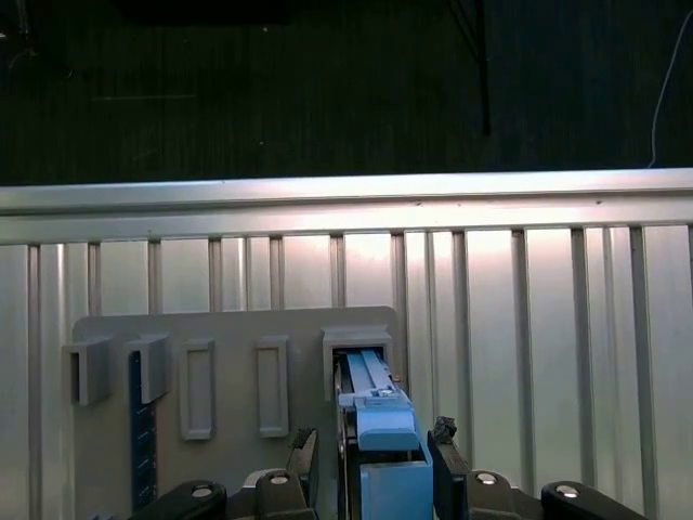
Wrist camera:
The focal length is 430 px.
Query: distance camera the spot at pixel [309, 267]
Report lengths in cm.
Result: ~27.9 cm
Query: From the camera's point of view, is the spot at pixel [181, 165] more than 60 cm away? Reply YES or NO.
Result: YES
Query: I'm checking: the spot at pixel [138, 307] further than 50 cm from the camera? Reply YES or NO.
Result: NO
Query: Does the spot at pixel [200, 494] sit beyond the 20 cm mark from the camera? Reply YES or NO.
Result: NO
